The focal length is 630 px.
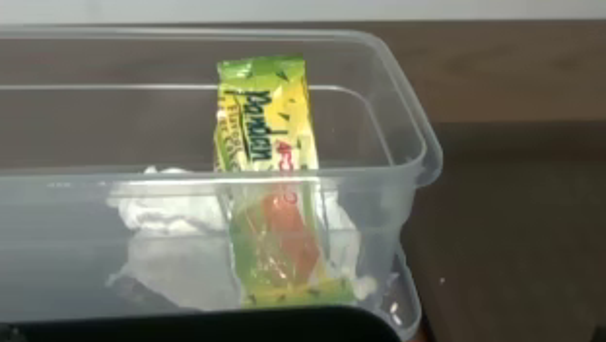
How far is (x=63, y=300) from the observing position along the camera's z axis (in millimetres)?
265

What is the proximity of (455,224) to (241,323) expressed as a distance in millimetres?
165

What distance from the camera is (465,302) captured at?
323 mm

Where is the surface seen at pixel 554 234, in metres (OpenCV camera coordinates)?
(0.147, 0.037, 0.371)

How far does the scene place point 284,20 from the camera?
609mm

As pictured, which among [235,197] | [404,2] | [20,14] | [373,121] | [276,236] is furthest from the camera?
[404,2]

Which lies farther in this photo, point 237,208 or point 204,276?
point 204,276

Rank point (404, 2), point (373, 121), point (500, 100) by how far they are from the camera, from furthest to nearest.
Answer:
point (404, 2), point (500, 100), point (373, 121)

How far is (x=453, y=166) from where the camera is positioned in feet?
1.388

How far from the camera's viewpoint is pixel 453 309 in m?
0.319

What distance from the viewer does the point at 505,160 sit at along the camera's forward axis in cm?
43.0

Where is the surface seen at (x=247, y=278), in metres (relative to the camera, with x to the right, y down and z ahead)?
(-0.024, 0.047, 0.280)

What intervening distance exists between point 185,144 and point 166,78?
0.154 ft

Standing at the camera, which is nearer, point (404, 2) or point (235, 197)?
point (235, 197)

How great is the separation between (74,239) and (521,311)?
0.216 m

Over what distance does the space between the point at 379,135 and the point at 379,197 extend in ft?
0.222

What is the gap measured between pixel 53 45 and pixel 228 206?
0.501 feet

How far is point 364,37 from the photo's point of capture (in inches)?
13.20

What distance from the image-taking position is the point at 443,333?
1.008ft

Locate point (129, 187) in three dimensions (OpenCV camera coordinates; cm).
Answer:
(-6.2, 0.6, 22.8)

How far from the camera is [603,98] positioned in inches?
20.40

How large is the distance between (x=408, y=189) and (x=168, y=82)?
15.9 cm
